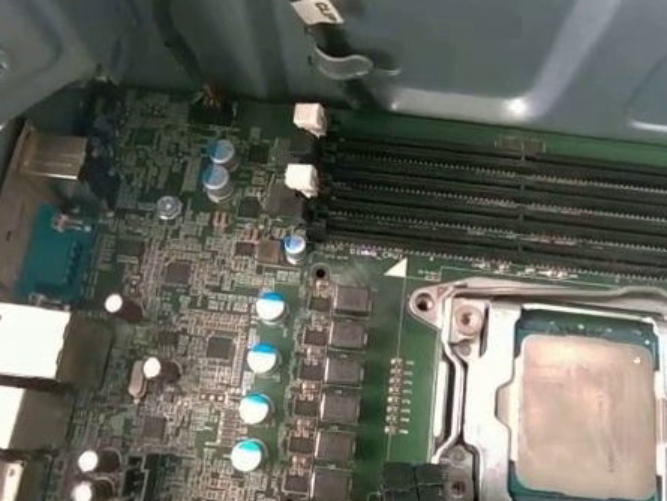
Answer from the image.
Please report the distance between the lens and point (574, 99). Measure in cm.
17.8 centimeters
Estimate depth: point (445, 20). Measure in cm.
16.0 centimeters
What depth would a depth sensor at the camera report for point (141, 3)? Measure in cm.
15.9 centimeters
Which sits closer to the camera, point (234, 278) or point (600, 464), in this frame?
point (600, 464)
